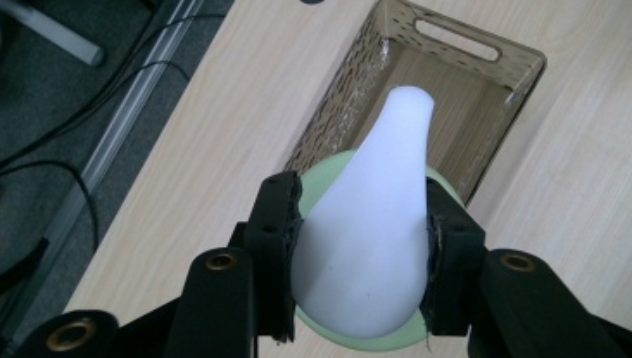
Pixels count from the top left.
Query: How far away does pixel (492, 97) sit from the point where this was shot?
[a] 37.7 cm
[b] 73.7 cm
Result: [a]
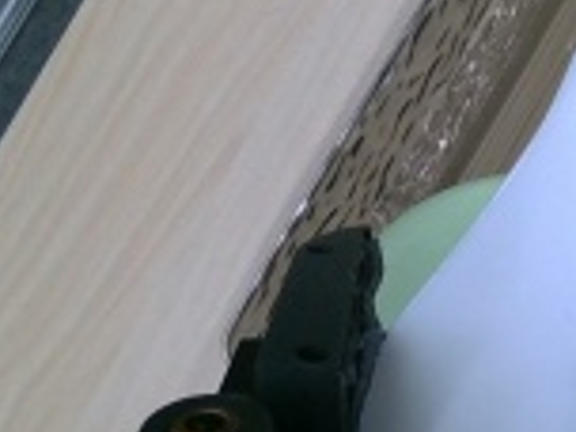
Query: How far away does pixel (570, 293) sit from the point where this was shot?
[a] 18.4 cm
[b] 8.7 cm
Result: [b]
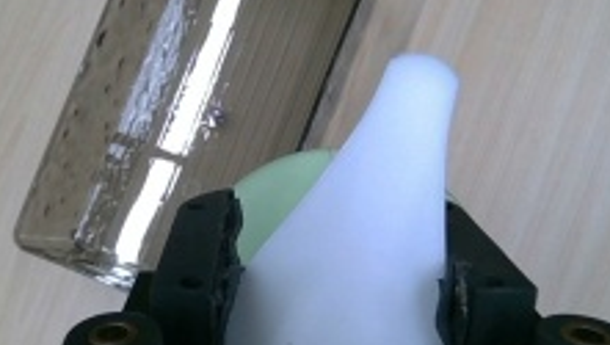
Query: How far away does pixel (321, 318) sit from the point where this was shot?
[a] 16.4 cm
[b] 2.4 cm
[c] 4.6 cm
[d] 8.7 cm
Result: [d]
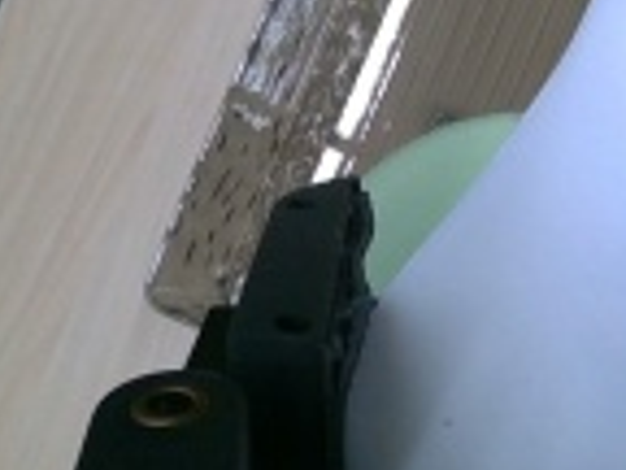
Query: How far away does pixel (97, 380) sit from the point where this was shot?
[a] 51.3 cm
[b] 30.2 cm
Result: [a]
